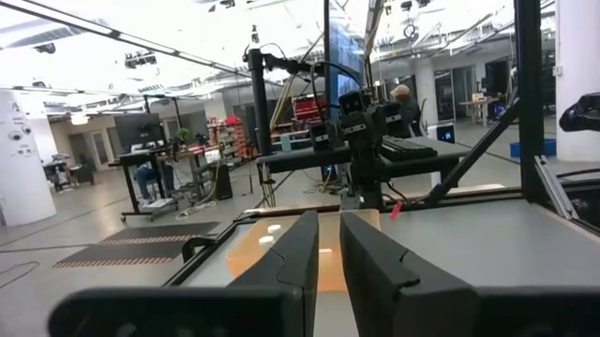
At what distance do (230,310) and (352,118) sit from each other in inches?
22.34

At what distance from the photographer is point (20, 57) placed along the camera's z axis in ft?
13.29

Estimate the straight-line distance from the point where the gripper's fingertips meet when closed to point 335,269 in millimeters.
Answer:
307

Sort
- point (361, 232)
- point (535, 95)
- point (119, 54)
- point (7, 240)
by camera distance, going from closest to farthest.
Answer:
point (361, 232)
point (535, 95)
point (7, 240)
point (119, 54)

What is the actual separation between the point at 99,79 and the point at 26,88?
91.0cm

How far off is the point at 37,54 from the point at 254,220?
519.3 cm

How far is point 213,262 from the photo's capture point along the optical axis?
513 millimetres

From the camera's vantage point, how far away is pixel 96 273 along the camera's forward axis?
2320 millimetres

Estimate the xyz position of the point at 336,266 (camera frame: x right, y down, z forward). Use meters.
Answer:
(0.043, 0.124, 0.395)

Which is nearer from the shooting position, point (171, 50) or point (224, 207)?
point (224, 207)

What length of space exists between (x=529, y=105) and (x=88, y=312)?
0.80 meters

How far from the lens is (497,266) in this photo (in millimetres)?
368

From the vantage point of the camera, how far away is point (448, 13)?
386.5cm

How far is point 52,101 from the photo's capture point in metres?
4.38

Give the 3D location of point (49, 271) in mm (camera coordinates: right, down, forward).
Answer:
(-2125, 837, 2517)

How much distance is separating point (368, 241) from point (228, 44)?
14.649ft

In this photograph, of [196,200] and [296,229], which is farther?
[196,200]

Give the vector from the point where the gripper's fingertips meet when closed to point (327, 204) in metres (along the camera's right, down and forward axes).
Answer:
(0.042, 0.050, 0.524)

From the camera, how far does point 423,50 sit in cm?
405.8

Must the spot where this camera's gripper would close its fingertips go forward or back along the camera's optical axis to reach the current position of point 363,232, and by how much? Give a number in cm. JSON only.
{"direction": "back", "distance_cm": 2.3}

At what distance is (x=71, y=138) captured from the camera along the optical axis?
454.0 cm

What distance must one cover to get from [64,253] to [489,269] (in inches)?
138.15

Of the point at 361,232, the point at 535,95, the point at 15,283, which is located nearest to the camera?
the point at 361,232

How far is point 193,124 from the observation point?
14.372 feet

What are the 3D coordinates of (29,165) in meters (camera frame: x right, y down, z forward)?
(-3.450, -0.077, 3.792)

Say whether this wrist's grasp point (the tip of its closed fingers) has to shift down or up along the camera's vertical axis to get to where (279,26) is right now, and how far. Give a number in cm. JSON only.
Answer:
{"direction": "up", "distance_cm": 191.0}

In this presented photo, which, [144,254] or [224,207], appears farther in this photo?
[224,207]
